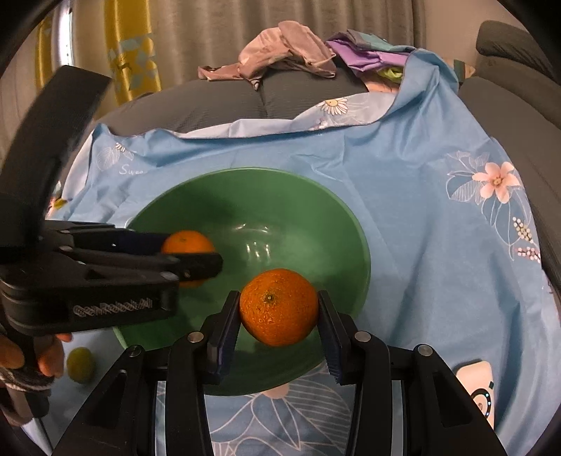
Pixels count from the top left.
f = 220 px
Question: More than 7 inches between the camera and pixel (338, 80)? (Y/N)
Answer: Y

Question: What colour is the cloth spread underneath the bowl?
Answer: The cloth is light blue.

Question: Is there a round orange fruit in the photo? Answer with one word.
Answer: Yes

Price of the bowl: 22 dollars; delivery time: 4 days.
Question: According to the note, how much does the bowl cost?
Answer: The bowl costs 22 dollars.

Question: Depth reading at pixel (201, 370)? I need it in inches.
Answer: 2.5 inches

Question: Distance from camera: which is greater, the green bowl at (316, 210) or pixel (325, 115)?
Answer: pixel (325, 115)

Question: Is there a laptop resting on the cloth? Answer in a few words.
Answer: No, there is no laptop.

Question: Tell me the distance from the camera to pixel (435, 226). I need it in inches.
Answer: 9.1 inches

